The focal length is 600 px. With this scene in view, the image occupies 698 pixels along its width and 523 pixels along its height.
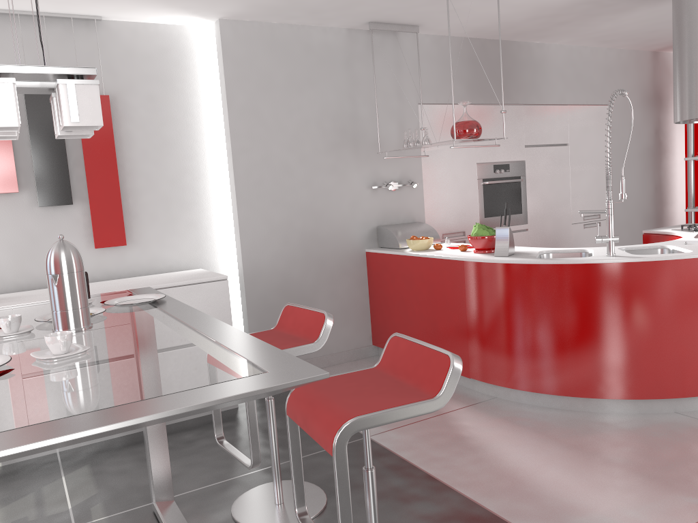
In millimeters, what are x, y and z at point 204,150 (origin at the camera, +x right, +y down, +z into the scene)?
(-1051, -809, 4386)

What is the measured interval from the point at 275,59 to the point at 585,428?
125 inches

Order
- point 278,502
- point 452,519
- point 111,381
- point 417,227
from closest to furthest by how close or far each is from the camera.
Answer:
1. point 111,381
2. point 452,519
3. point 278,502
4. point 417,227

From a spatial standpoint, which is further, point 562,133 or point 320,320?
point 562,133

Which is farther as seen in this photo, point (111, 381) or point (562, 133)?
point (562, 133)

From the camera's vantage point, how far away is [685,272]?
3.22 m

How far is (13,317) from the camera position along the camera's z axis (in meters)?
1.77

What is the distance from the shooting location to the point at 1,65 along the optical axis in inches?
60.0

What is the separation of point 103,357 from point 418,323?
3.11 metres

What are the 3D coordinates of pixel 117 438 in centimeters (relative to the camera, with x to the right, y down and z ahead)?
(-137, 105, 359)

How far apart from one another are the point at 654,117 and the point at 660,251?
3.54 m

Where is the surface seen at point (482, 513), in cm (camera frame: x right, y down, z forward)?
(55, 103, 248)

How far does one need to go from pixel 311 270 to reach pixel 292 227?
1.20 ft

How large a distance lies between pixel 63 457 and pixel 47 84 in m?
2.39

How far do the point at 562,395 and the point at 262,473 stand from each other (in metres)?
1.74

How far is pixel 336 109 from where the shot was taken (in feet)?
15.3

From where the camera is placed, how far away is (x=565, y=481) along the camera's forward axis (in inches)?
106

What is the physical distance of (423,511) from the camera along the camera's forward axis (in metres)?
2.53

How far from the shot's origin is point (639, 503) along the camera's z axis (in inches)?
96.8

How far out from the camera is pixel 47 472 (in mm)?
3181

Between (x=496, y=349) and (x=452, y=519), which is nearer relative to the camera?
(x=452, y=519)

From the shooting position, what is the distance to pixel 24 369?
138cm

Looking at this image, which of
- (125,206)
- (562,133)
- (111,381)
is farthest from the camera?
(562,133)
